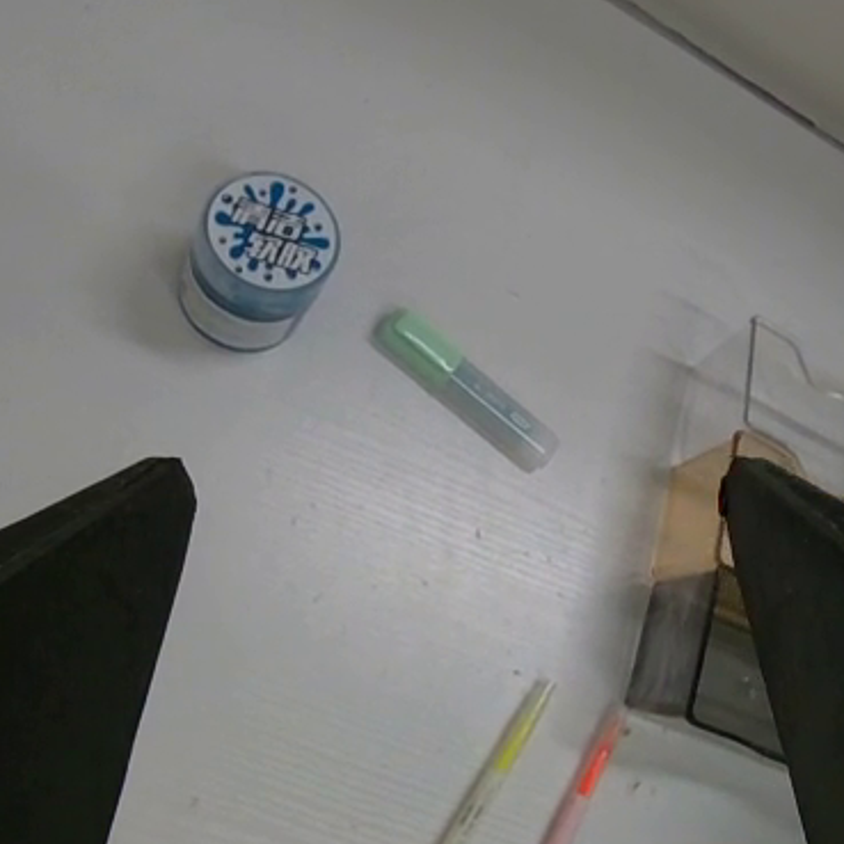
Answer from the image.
### How far are the gripper fingertips from the green marker in centimeters?
34.0

### How much space is there between your fingertips and the blue roll in centimeters?
27.4

### Would the gripper still be short of the yellow pen at column 481, row 801 after advancing 1.6cm in the direction it points?
Yep.

### Along the approach vector, what's the offset from the TCP to the orange pen at column 572, row 813 in centimeters?
2.9

### Determine the left-right offset of the orange pen at column 572, row 813 from the fingertips. Use centimeters.
right 4.7

